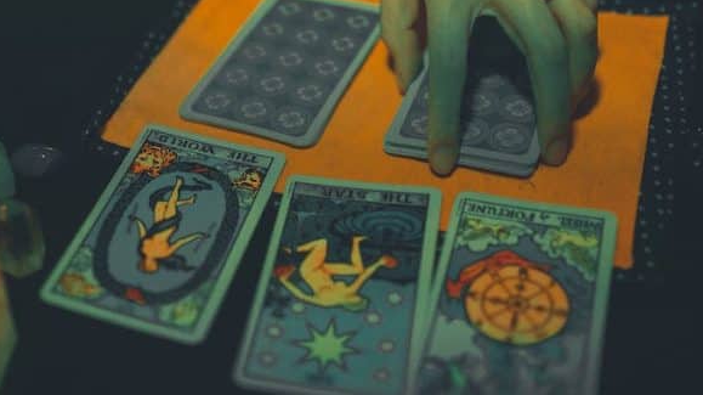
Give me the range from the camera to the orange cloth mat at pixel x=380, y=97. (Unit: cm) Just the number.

70.3

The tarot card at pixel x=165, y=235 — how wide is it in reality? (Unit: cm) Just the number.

7.3

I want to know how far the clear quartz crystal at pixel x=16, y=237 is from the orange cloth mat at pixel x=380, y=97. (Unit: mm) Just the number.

200

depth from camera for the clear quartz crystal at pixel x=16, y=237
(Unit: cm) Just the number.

61.4

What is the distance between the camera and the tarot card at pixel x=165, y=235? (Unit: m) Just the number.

0.628

